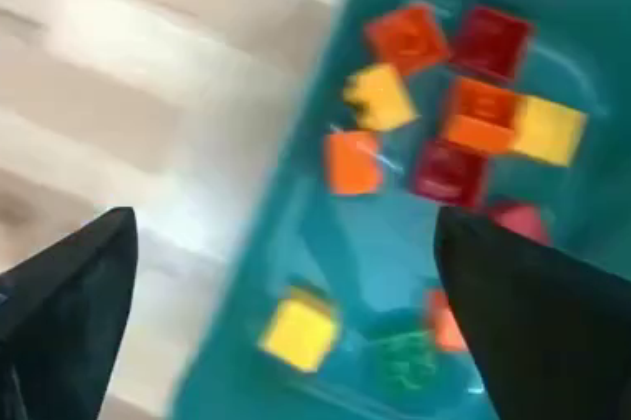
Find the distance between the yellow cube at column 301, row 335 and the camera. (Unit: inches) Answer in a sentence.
The scene depth at the yellow cube at column 301, row 335 is 11.0 inches.
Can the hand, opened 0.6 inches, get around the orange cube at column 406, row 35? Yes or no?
no
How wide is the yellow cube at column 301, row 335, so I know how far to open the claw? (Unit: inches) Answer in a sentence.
For the yellow cube at column 301, row 335, the width is 1.3 inches.
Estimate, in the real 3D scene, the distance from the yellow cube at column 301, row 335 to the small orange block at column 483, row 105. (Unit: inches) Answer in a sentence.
Measured point to point, the yellow cube at column 301, row 335 and the small orange block at column 483, row 105 are 6.0 inches apart.
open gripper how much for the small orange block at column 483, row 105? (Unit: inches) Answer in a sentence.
A grasp on the small orange block at column 483, row 105 requires a jaw opening of about 1.3 inches.
